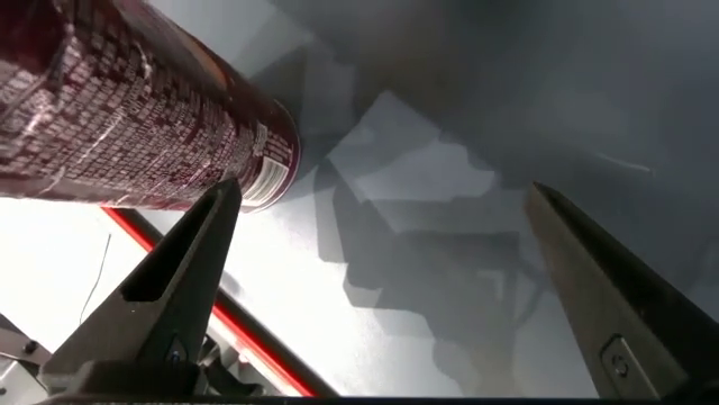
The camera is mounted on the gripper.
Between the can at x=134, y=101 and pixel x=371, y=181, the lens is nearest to the can at x=134, y=101.
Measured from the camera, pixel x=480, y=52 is 20.0 cm away.
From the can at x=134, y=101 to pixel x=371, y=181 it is 13.2 cm.
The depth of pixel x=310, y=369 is 19.4 cm.
